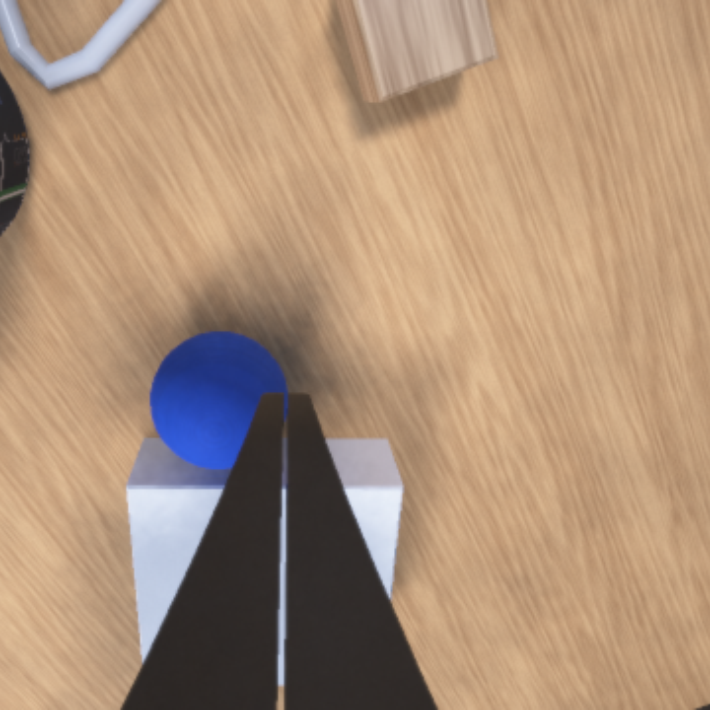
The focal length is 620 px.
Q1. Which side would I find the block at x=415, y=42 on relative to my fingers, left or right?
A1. right

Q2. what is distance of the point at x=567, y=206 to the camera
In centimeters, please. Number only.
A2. 19.6

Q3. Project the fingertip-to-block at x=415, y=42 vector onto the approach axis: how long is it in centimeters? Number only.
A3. 5.6

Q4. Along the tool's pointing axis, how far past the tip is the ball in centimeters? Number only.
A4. 3.9

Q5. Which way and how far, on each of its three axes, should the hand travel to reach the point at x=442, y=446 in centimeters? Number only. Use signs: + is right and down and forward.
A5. 5.7, 6.5, 7.8

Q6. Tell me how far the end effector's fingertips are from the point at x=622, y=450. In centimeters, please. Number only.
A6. 16.3

